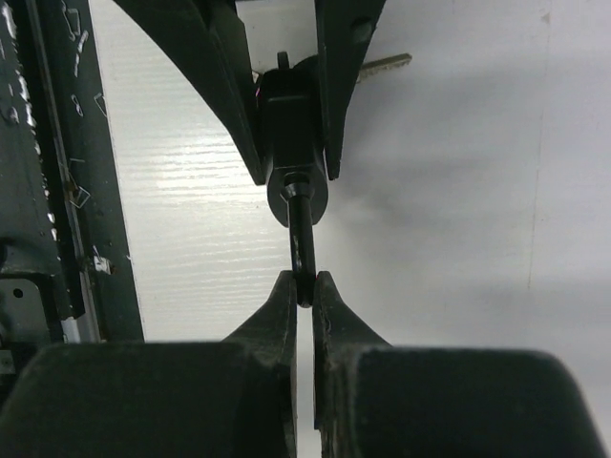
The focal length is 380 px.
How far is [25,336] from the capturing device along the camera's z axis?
0.237 metres

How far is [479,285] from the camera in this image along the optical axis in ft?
0.718

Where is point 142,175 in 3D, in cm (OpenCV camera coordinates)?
(-9.7, -3.4, 21.8)

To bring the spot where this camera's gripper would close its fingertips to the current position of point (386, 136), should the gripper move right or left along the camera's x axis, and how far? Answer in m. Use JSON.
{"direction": "right", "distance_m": 0.043}

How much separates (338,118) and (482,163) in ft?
0.335

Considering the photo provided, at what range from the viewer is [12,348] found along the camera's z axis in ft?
0.787

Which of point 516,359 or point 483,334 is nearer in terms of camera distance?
point 516,359

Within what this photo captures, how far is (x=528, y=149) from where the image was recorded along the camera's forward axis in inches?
7.87

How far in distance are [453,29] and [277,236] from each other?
0.144 m

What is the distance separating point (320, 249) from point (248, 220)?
45mm

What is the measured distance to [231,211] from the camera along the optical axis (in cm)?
21.9

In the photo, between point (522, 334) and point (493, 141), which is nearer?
point (493, 141)

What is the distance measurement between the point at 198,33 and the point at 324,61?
0.129ft

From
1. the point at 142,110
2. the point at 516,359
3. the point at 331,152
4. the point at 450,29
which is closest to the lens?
the point at 516,359

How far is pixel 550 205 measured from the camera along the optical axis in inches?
8.10

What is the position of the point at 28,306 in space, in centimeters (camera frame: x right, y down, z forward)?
(-17.7, 4.6, 23.3)

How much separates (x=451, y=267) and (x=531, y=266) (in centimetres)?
4.6

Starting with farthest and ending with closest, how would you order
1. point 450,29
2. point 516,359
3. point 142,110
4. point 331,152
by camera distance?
point 142,110 > point 450,29 > point 331,152 > point 516,359

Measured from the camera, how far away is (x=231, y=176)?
21.4cm

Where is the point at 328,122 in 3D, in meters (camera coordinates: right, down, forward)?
(0.008, -0.043, 0.144)

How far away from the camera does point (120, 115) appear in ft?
0.691

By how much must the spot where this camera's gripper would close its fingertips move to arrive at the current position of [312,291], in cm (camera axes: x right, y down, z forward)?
(0.2, 0.0, -3.3)

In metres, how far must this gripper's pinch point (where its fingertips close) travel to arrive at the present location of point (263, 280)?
0.083

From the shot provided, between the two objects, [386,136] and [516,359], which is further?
[386,136]

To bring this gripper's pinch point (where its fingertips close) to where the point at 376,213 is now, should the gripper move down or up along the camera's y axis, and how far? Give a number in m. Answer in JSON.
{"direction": "up", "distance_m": 0.030}

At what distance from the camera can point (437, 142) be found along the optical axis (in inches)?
7.97

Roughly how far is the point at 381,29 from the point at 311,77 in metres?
0.066
